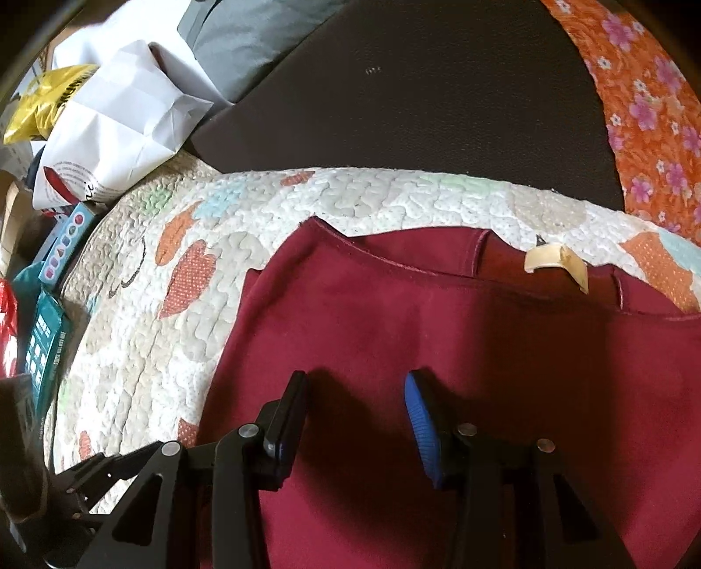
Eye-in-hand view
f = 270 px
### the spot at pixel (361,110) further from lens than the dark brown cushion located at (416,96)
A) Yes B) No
A

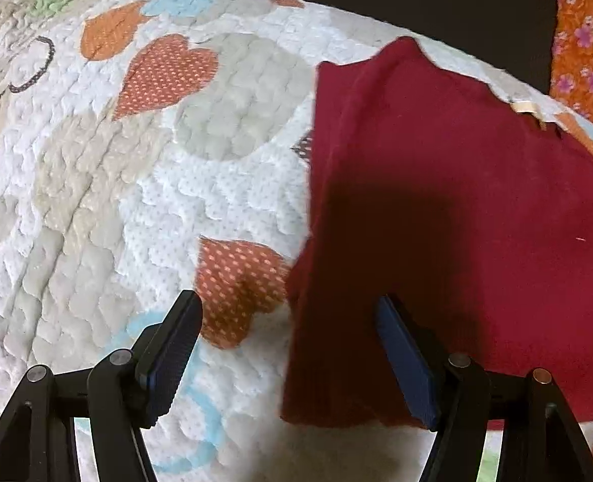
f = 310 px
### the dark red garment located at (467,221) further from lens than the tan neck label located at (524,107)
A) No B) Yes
A

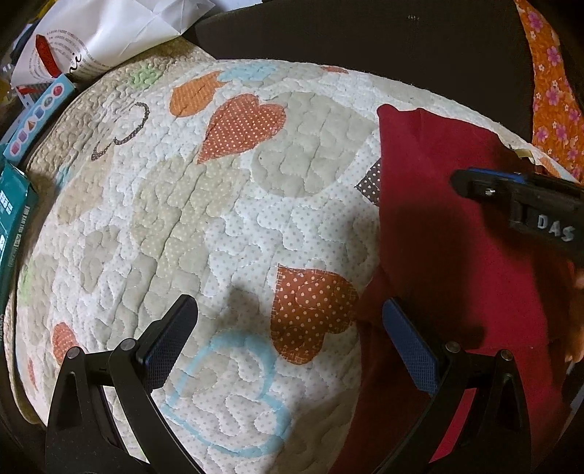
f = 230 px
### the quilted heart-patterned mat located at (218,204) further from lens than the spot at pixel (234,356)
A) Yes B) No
A

